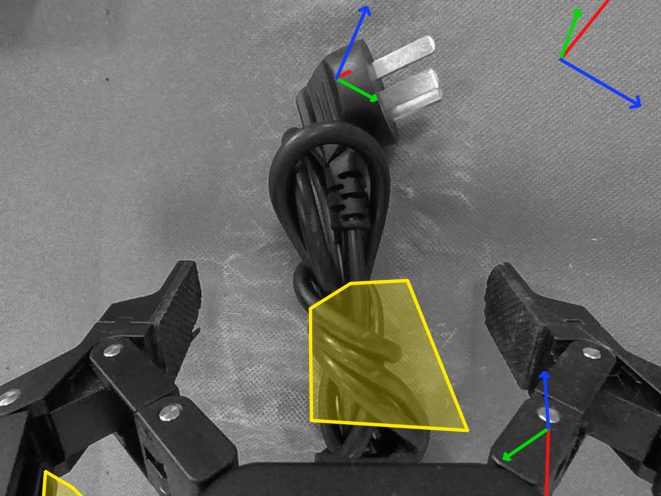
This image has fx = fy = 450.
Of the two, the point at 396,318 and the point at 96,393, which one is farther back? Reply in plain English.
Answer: The point at 396,318 is the more distant one.
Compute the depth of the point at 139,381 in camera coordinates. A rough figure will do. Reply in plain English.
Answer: The camera is 94 millimetres from the point at 139,381.
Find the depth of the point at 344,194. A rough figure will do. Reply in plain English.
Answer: Roughly 143 millimetres from the viewpoint.
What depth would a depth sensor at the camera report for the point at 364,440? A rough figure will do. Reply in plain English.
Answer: That's 146 millimetres.
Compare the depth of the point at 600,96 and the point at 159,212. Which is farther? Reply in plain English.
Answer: The point at 159,212 is further away.
